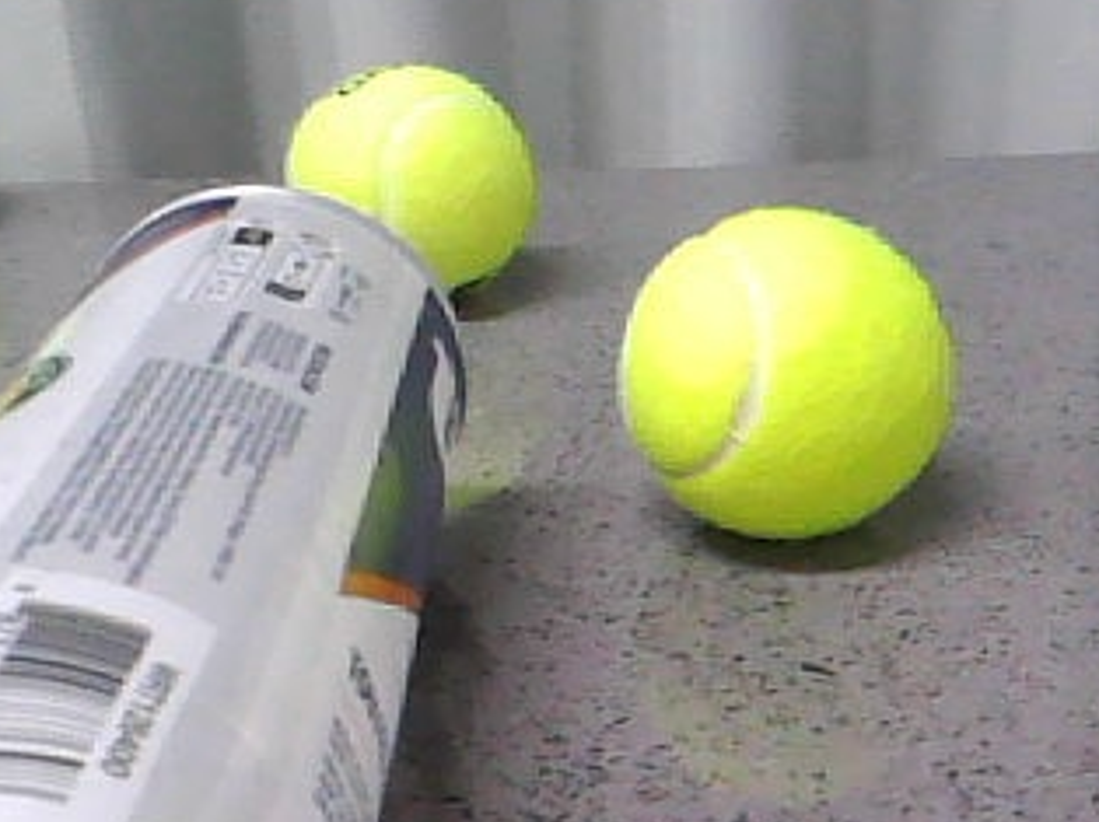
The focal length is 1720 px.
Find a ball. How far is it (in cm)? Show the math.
Position in the image: (789, 369)
Opposite edges: (650, 461), (929, 281)
Apparent size = sqrt((929 - 650)**2 + (461 - 281)**2) = 332 px
Actual size ~ 6.7 cm
Distance from the camera = focal length * actual size / apparent size = 1720 * 6.7 / 332 = 34.7 cm
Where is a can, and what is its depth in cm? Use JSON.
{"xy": [103, 778], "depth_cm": 17.4}
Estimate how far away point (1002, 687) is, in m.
0.304
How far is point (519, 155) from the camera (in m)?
0.491
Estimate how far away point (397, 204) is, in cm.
46.2
